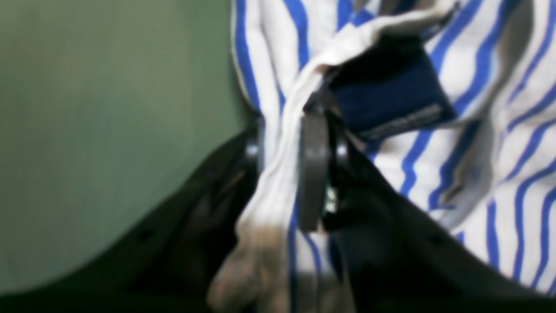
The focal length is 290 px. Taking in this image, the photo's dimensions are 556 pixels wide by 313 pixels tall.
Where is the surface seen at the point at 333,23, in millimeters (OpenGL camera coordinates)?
(22, 52, -109)

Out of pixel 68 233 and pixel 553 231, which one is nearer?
pixel 68 233

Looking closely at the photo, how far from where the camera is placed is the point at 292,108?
9.8 centimetres

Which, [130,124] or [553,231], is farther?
[553,231]

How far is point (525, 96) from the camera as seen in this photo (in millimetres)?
120

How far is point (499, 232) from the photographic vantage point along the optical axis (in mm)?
126

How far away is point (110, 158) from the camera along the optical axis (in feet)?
0.334

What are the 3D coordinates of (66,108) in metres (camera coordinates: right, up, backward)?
(-0.068, 0.016, -0.094)

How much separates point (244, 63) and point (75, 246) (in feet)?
0.294

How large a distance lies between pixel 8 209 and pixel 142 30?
0.073m

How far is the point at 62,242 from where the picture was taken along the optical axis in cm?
10.4

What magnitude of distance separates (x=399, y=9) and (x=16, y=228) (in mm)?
158

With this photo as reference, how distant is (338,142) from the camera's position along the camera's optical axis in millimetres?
92

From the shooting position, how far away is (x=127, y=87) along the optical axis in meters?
0.099

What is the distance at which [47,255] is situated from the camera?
10.4 cm

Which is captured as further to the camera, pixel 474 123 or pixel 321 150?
pixel 474 123

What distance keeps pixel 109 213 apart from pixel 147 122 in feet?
0.118

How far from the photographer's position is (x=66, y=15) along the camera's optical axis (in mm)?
89

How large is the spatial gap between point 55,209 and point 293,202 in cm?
8.1

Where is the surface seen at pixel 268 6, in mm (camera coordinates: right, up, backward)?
(-3, 54, -101)
